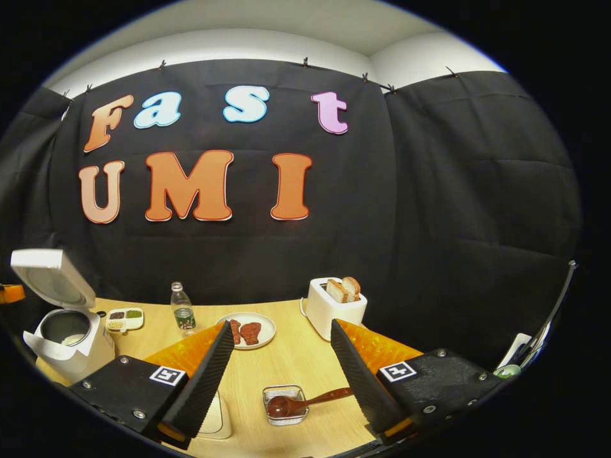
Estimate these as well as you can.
[INFO] farther from lens, the surface at [299, 246] or the surface at [312, 305]: The surface at [299, 246].
[INFO] the surface at [245, 264] distance to camera: 841 millimetres.
[INFO] estimated depth of the surface at [444, 251]: 749 millimetres.
[INFO] camera depth of the surface at [127, 288]: 653 millimetres.
[INFO] lens-to-surface at [346, 245] distance: 996 millimetres.
[INFO] sensor-to-surface at [325, 110] distance: 839 millimetres.
[INFO] range the surface at [127, 288] to the surface at [299, 246]: 870 millimetres.
